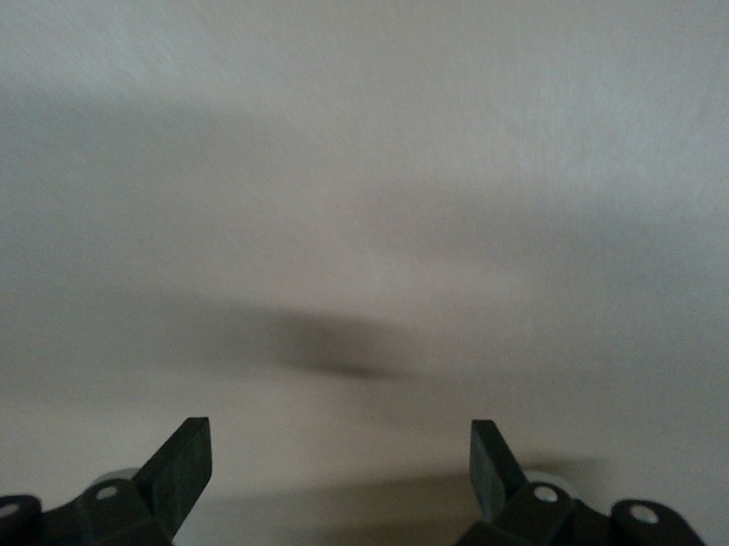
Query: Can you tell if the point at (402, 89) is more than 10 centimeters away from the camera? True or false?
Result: True.
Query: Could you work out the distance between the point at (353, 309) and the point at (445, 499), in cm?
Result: It comes to 12.2 centimeters.
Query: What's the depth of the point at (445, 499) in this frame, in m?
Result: I'd say 0.239 meters.
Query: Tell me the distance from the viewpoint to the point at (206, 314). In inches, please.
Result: It's roughly 8.1 inches from the lens.
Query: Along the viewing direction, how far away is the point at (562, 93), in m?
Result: Maybe 0.178 meters.
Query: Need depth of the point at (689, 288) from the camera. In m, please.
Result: That's 0.204 meters.
